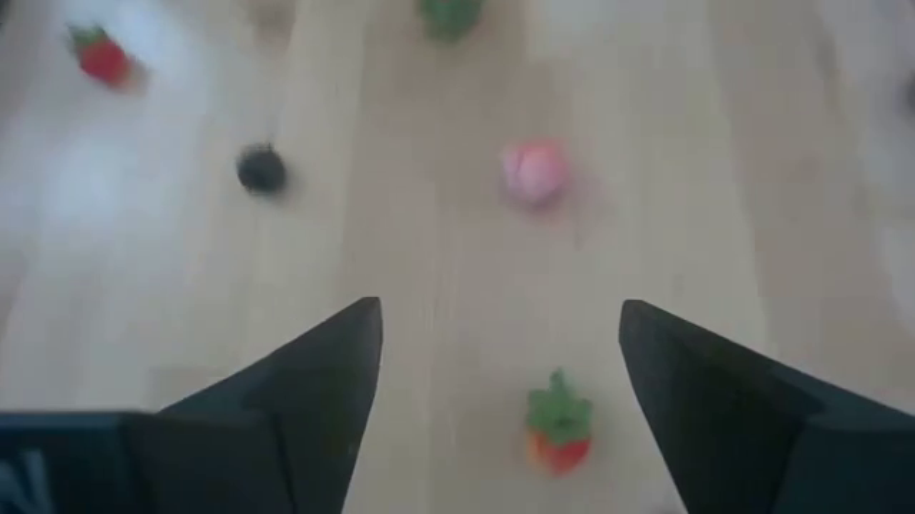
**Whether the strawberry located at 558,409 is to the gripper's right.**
Yes

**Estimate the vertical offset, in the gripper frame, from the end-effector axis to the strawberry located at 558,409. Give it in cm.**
Down: 6.4 cm

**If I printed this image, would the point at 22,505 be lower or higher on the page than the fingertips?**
Lower

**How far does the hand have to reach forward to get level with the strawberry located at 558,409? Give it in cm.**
About 5.4 cm

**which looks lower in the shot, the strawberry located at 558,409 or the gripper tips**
The strawberry located at 558,409

